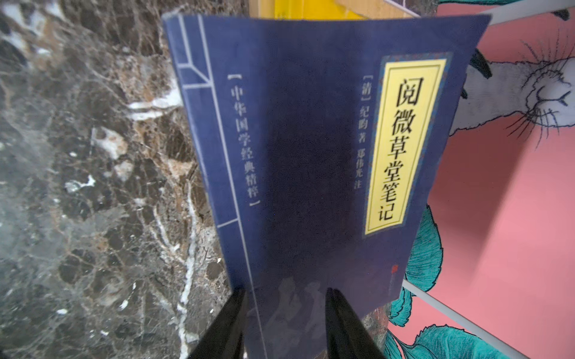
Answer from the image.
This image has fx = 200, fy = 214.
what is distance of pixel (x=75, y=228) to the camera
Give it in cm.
Around 11.2cm

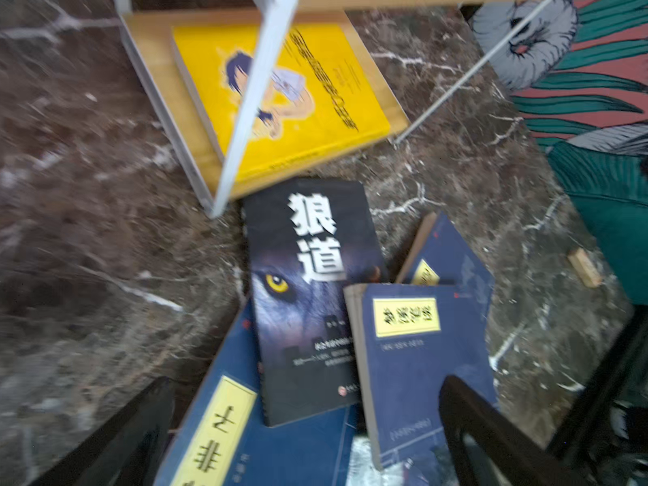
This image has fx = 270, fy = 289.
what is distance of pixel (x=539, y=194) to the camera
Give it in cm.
Around 55.6cm

